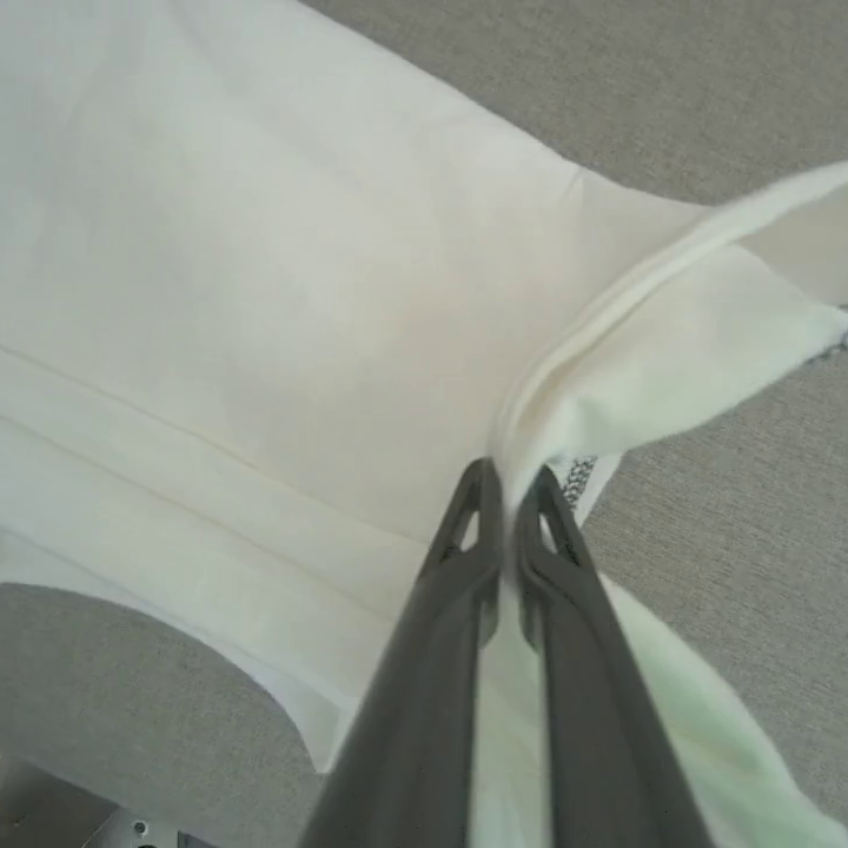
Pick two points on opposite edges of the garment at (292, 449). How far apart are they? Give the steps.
True size ≈ 20.0 cm
Edges: (236, 663), (396, 56)
Apparent size = √((396 - 236)² + (663 - 56)²) = 628 px
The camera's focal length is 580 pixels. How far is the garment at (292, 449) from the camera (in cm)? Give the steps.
Depth = focal length · true size / apparent size = 580 · 20.0 / 628 = 18.5 cm
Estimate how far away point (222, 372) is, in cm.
18.0
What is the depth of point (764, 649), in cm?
19.4
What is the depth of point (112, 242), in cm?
17.7
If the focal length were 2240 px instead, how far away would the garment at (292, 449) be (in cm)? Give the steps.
Depth = focal length · true size / apparent size = 2240 · 20.0 / 628 = 71.3 cm
